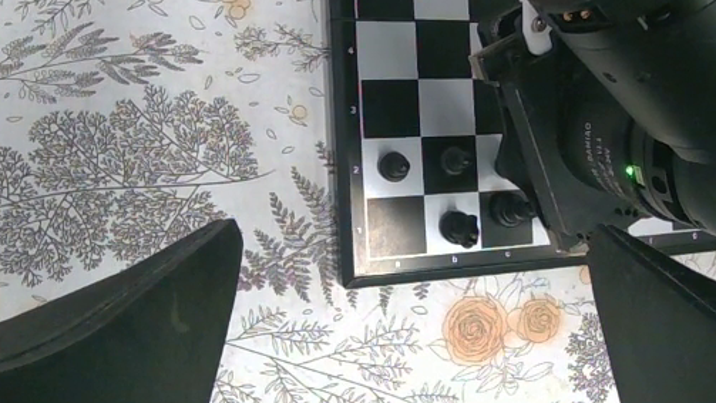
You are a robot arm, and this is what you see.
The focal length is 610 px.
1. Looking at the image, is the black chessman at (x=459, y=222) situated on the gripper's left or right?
right
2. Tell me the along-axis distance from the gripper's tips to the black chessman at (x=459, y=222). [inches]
4.0
